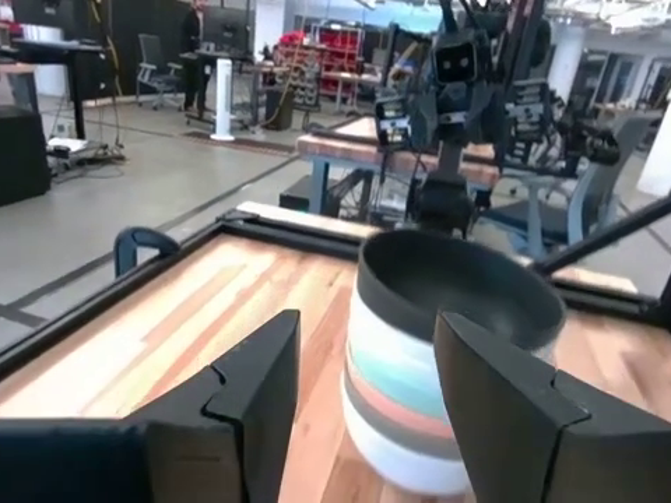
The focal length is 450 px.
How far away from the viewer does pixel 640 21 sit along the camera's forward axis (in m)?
4.165

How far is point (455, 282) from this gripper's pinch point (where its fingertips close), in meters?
0.288

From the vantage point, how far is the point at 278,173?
4.585 meters

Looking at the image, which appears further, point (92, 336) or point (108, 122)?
point (108, 122)

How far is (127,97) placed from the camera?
522.5cm

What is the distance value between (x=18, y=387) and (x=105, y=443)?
488 mm

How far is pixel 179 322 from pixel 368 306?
0.326 metres

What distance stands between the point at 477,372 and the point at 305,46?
5.485 meters

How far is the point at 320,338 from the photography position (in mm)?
553

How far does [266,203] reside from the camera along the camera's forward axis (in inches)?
147.30

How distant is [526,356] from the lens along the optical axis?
3.19 inches

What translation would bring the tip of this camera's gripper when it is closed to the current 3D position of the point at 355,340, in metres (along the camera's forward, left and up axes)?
(0.212, -0.005, -0.043)

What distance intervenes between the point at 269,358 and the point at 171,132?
5.775 metres

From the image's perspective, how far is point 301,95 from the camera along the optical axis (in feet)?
17.266

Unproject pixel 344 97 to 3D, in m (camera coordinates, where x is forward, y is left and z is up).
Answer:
(5.102, -0.101, 1.736)

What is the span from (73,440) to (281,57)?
221.09 inches

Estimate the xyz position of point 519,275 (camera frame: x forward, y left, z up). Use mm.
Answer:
(362, -147, -20)

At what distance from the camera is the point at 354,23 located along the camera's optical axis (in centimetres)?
484.6

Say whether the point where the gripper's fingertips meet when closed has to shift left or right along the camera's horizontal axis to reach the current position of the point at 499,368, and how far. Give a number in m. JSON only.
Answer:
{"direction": "right", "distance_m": 0.018}

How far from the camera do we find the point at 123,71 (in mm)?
4872

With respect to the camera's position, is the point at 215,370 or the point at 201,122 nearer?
the point at 215,370

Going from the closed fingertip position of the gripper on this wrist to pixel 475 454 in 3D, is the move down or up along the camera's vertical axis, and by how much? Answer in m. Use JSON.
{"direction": "down", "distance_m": 0.018}

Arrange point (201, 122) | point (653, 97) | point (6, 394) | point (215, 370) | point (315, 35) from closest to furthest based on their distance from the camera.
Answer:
point (215, 370)
point (6, 394)
point (653, 97)
point (315, 35)
point (201, 122)

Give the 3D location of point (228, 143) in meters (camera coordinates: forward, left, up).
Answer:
(5.265, 1.243, 1.258)

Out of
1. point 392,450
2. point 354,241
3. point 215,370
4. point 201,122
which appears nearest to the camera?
point 215,370

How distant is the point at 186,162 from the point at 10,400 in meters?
4.435

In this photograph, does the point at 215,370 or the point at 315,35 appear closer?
the point at 215,370
